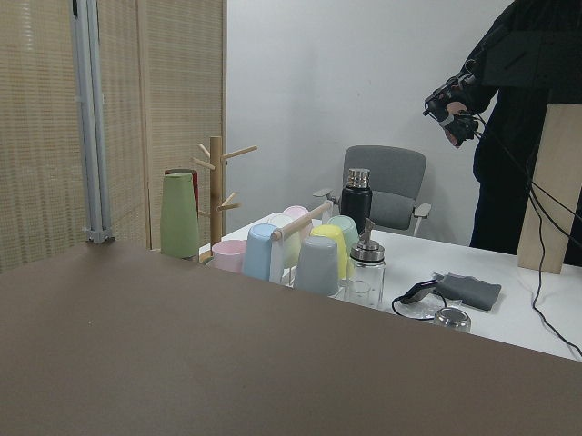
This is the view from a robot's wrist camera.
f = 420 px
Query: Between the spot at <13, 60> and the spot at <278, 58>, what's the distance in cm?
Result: It comes to 170.9cm.
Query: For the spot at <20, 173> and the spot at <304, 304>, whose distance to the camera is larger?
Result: The spot at <20, 173> is more distant.
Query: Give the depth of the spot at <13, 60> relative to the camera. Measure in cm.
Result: Approximately 106.1cm.
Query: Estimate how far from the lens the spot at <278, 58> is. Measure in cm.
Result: The spot at <278, 58> sits about 254.6cm away.
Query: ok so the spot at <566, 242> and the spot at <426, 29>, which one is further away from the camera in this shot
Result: It's the spot at <426, 29>.
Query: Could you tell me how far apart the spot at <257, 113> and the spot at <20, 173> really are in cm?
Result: Close to 172.6cm.
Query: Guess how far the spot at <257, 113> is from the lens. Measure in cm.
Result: Approximately 269.0cm.
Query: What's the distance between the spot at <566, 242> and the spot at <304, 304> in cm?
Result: They're about 75.2cm apart.
